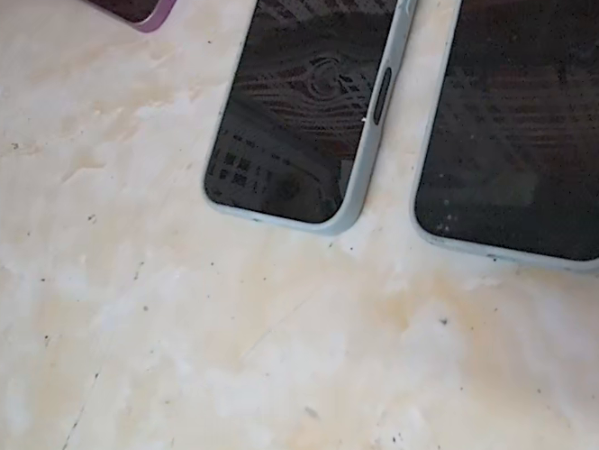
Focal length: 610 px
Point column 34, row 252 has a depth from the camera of 12.7 inches.
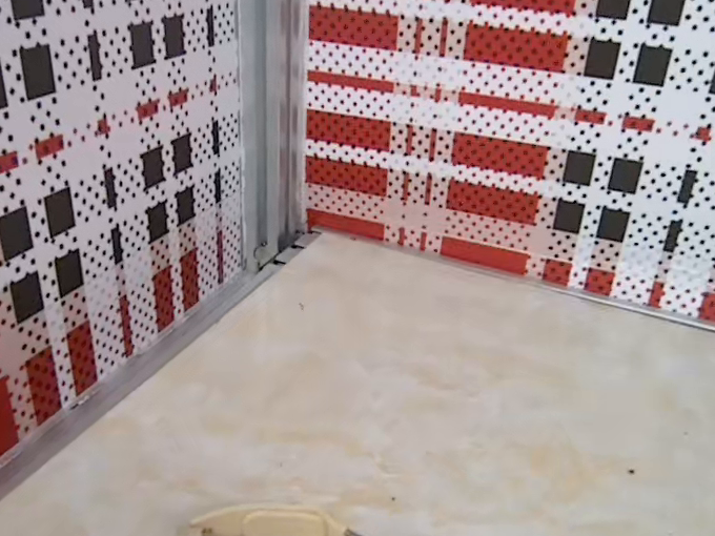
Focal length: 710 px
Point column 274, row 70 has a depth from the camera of 20.5 inches.
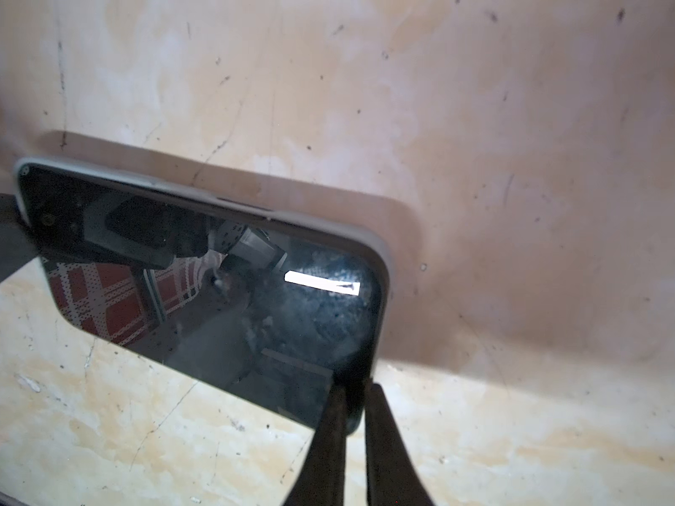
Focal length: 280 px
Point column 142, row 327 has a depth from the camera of 4.9 inches.
